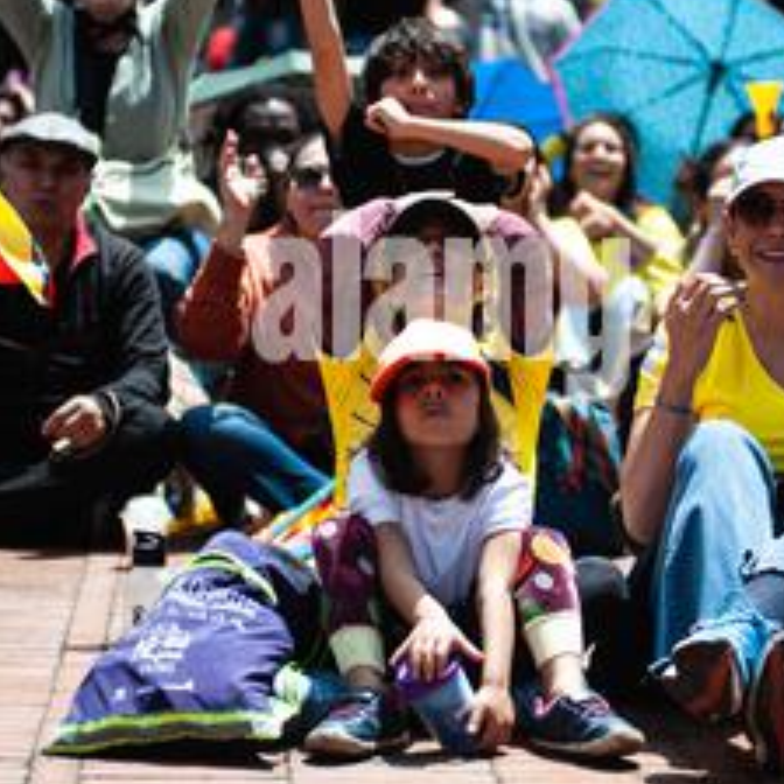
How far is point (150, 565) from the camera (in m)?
7.543
